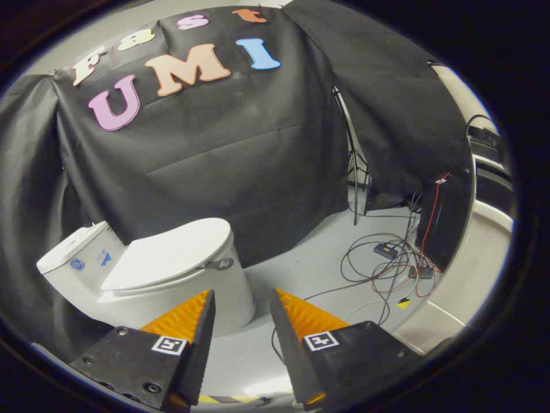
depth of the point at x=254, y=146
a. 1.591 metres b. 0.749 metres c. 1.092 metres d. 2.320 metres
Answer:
b. 0.749 metres
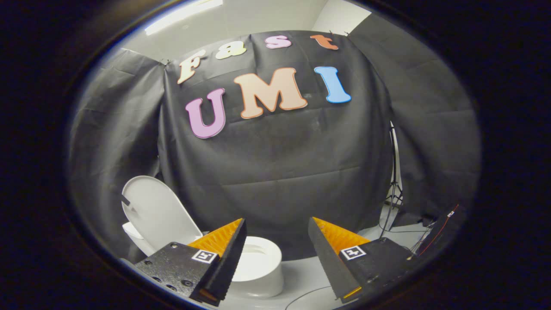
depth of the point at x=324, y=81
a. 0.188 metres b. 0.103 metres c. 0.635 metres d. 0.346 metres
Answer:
c. 0.635 metres
